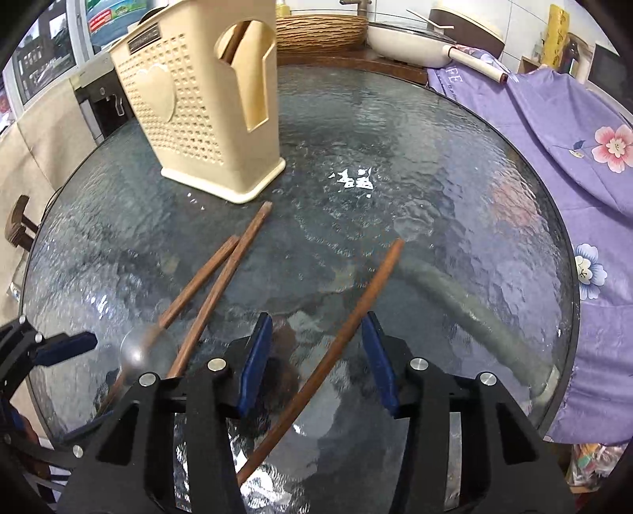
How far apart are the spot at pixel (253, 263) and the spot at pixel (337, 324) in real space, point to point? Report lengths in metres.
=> about 0.066 metres
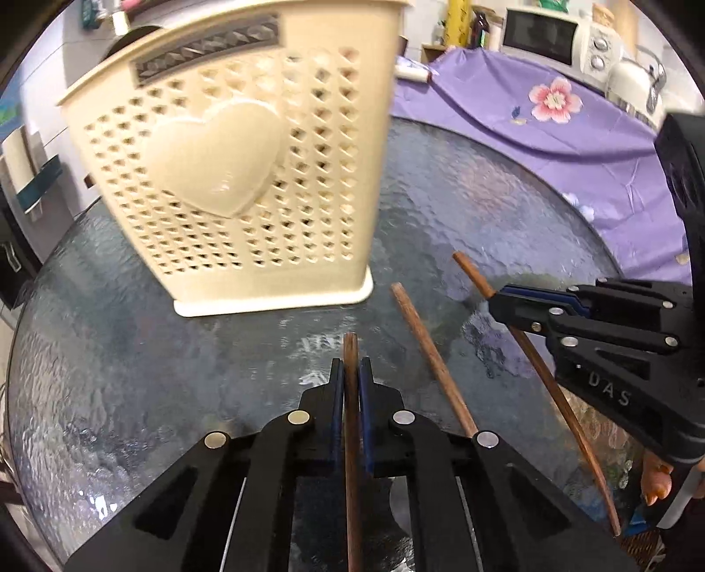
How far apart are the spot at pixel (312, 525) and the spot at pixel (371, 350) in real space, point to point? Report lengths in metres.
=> about 0.099 metres
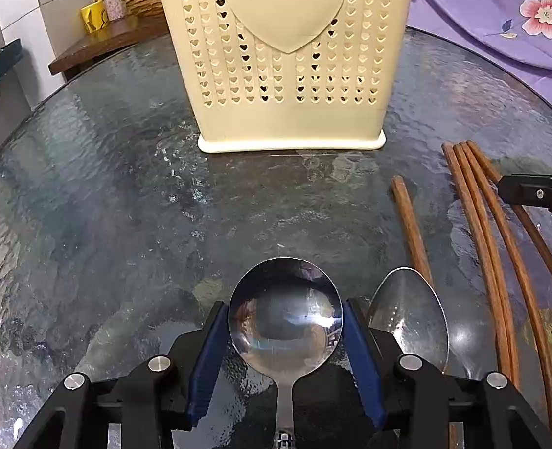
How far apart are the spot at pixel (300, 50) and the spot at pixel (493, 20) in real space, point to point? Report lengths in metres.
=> about 0.820 metres
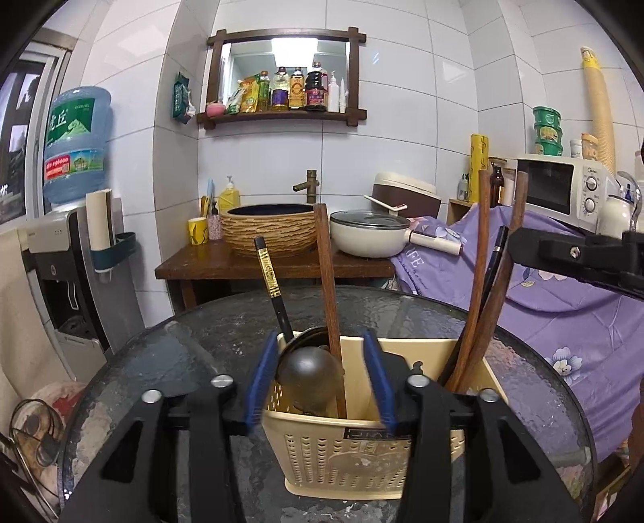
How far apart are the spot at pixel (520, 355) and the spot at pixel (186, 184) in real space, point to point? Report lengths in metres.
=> about 1.239 metres
